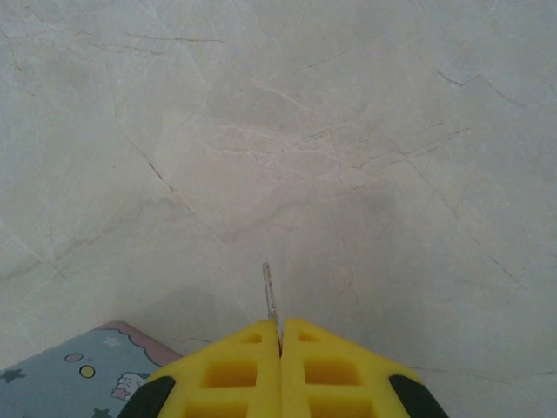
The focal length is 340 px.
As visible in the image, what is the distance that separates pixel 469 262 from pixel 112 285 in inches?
5.78

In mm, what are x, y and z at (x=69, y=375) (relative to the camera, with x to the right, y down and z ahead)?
(-62, 50, 102)

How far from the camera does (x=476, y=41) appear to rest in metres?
0.122

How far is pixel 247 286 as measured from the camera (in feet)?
0.458

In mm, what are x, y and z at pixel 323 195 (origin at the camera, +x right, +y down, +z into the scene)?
(19, -6, 133)

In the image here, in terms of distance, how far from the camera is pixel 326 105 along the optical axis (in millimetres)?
133

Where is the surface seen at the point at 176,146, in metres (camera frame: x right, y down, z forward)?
(-0.042, -0.027, 0.147)

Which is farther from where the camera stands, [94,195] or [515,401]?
[94,195]

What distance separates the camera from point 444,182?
0.406 feet

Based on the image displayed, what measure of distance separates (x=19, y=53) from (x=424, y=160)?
7.60 inches

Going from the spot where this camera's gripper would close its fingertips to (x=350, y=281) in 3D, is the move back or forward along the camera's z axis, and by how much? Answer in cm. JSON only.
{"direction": "forward", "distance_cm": 3.8}

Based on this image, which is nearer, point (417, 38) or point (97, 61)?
point (417, 38)

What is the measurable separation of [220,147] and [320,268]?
0.064 metres

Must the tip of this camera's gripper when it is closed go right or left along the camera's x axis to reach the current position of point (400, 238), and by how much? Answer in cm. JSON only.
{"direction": "right", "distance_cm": 4.5}

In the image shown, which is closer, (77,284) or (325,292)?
(325,292)

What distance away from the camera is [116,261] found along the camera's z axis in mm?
153

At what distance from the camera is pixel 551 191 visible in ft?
0.382

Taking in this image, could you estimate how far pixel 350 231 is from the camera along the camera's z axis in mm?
131

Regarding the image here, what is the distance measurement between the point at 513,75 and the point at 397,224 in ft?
0.215

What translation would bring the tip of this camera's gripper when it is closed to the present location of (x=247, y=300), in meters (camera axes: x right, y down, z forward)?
(-0.012, 0.002, 0.047)

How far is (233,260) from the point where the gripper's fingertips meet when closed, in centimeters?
5.3

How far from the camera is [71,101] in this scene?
0.159 metres

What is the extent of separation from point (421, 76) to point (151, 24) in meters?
0.116

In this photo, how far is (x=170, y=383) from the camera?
0.062 m

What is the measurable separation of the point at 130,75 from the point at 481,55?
14.2 cm
